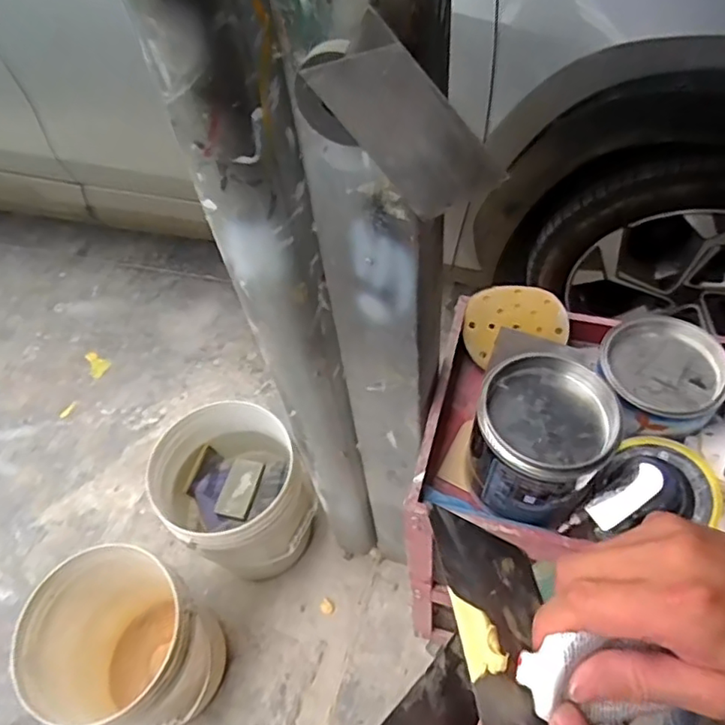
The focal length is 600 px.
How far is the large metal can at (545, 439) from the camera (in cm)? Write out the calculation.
Edges: (547, 351), (547, 528)
True span ≈ 20.5 cm
Span in pixels = 528 - 351 = 177 px
Distance = focal length × true span / span in pixels = 600 × 20.5 / 177 = 69.5 cm
